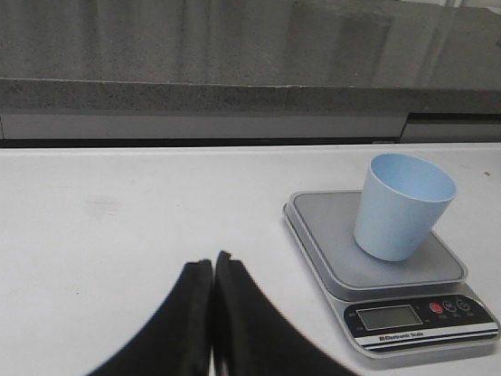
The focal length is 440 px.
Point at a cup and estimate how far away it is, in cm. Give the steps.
Pixel: (417, 187)
Edge pixels: (387, 260), (419, 158)
Size in pixels = √((419 − 387)² + (260 − 158)²) = 107 px
Actual size ≈ 10.2 cm
Distance from the camera = focal length × actual size / size in pixels = 440 × 10.2 / 107 = 41.9 cm
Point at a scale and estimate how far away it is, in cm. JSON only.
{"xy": [411, 306], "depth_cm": 40.4}
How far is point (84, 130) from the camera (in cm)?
60.2
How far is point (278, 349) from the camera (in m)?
0.075
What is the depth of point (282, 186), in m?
0.579
